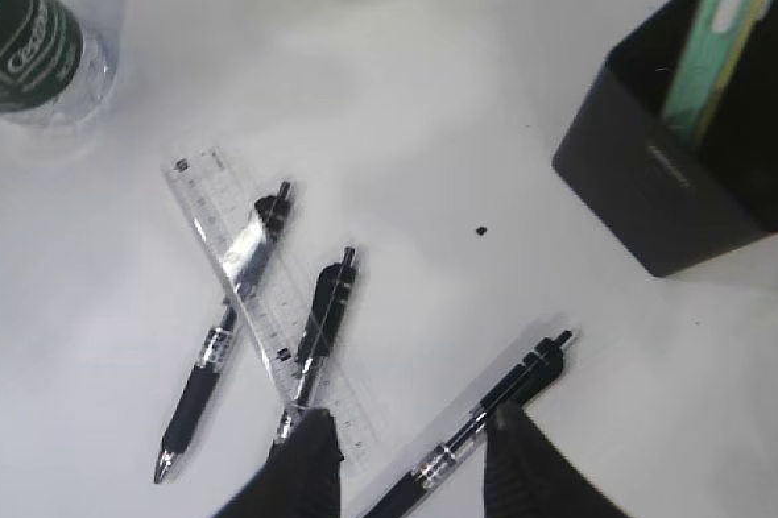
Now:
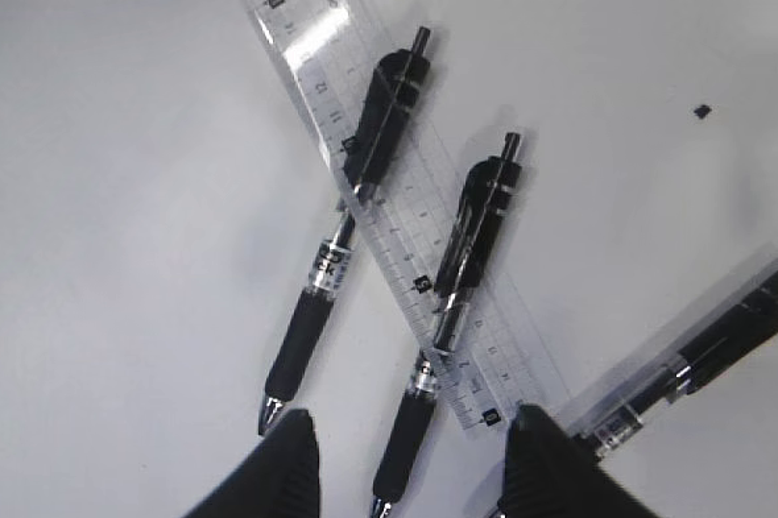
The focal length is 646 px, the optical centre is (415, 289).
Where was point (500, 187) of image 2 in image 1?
[341, 284]
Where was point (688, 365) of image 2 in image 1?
[484, 411]
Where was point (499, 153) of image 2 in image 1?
[340, 261]
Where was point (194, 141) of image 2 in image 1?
[121, 260]
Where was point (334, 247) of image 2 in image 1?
[219, 330]
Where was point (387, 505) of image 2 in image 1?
out of view
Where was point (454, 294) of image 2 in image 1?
[310, 360]
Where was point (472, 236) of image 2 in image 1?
[322, 318]
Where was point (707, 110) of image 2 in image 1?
[484, 229]
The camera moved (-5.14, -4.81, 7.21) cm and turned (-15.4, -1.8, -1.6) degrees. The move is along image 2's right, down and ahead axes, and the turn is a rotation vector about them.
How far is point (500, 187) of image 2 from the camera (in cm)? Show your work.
Match in image 1: (341, 284)
Lens distortion: small
Without the rotation = (341, 284) rotated by (15.4, 1.8, 1.6) degrees = (362, 104)
Parallax in x = 362 − 500 = -138 px
Pixels from centre = 362 − 415 = -53 px
Depth = (focal length × move right − pixels from centre × move ahead) ÷ parallax = (646 × (-5.14) − (-53) × 7.21) ÷ (-138) = (-3320.44 − (-382.13)) ÷ (-138) = -2938.31 ÷ (-138) = 21.3 cm
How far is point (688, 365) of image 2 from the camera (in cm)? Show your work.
Match in image 1: (484, 411)
Lens distortion: small
Without the rotation = (484, 411) rotated by (15.4, 1.8, 1.6) degrees = (503, 238)
Parallax in x = 503 − 688 = -185 px
Pixels from centre = 503 − 415 = 88 px
Depth = (focal length × move right − pixels from centre × move ahead) ÷ parallax = (646 × (-5.14) − 88 × 7.21) ÷ (-185) = (-3320.44 − 634.48) ÷ (-185) = -3954.92 ÷ (-185) = 21.4 cm
